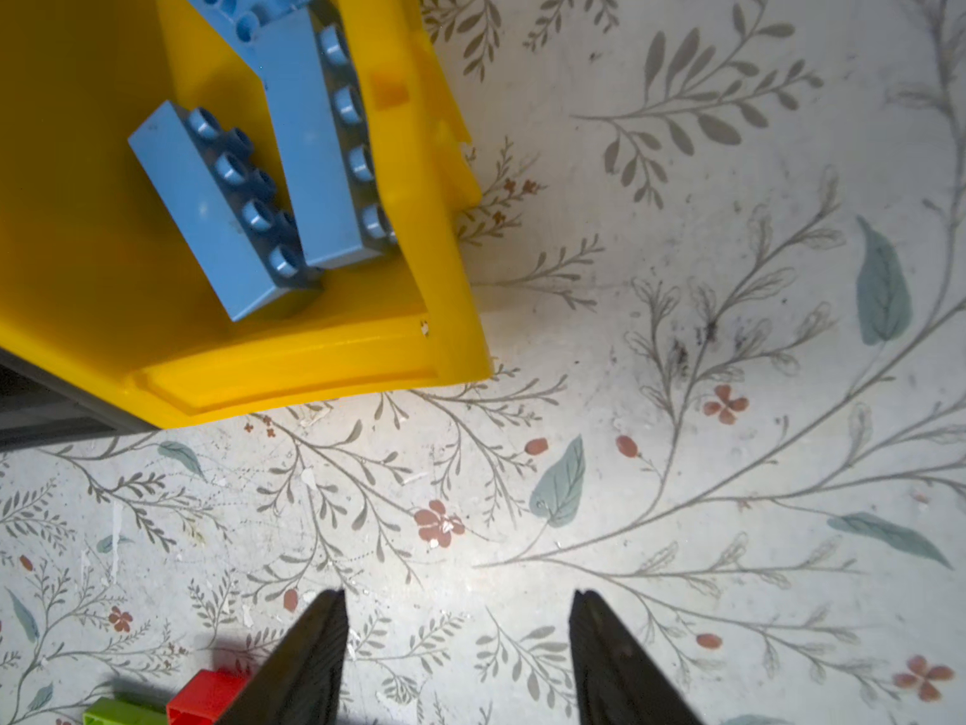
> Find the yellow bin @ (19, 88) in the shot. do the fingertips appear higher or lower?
lower
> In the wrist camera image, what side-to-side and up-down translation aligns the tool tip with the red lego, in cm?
11.4 centimetres left; 11.4 centimetres down
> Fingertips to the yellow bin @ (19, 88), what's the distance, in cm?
16.9 centimetres
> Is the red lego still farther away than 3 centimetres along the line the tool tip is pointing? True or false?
true
